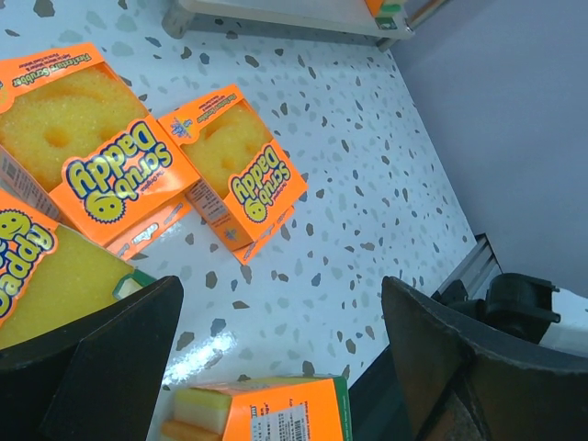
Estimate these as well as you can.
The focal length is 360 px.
The estimate for the length of the orange sponge pack @ 250,186 is 15.5 cm.
The depth of the orange sponge pack @ 250,186 is 33.6 cm.
